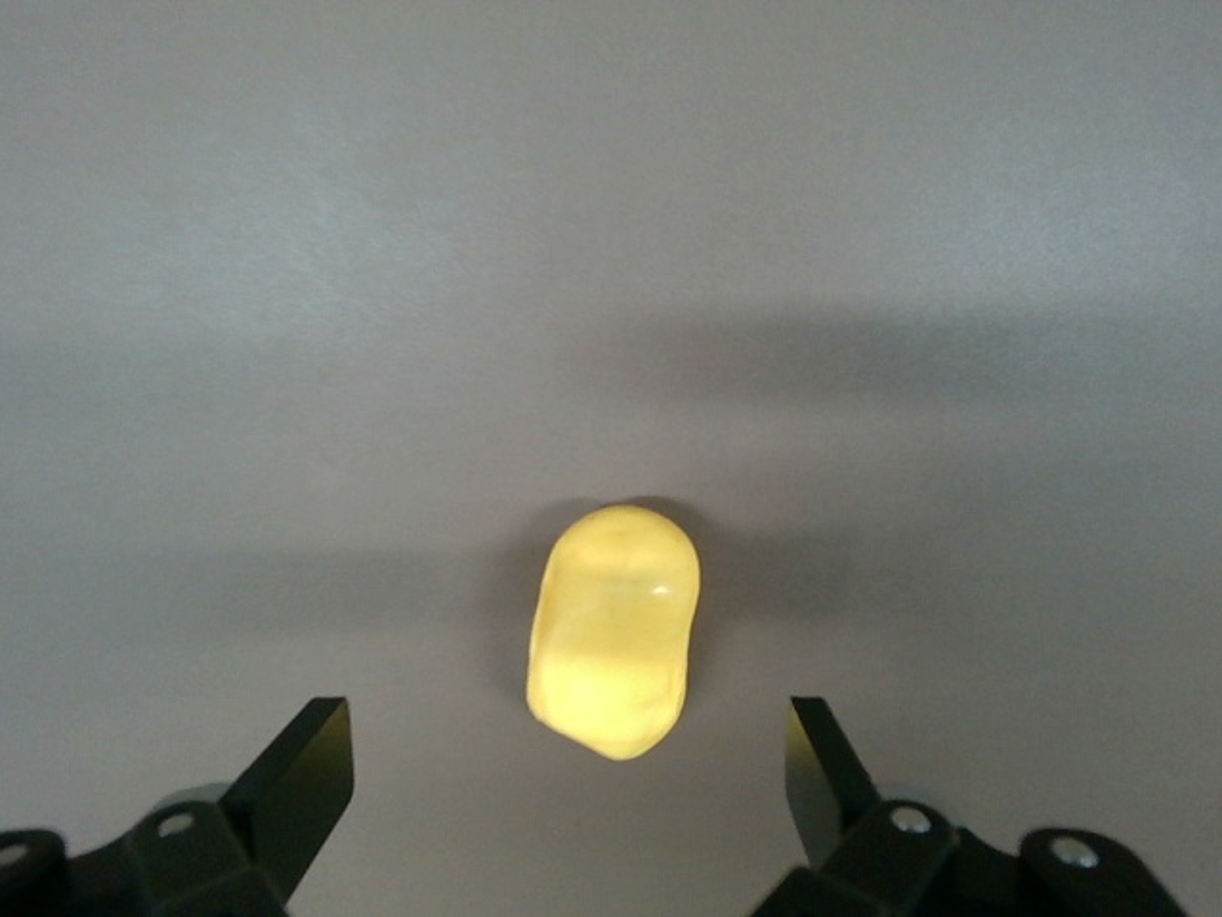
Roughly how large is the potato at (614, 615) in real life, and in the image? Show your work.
True size ≈ 8.5 cm
Opposite edges: (596, 751), (629, 505)
Size in the image = √((629 − 596)² + (751 − 505)²) = 248 px
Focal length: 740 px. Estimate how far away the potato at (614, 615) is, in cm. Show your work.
Depth = focal length × true size ÷ size in the image = 740 × 8.5 ÷ 248 = 25.4 cm
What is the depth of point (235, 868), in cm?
9.0
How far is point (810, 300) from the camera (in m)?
0.264
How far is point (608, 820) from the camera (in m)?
0.305
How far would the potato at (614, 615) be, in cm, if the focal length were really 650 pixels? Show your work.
Depth = focal length × true size ÷ size in the image = 650 × 8.5 ÷ 248 = 22.3 cm
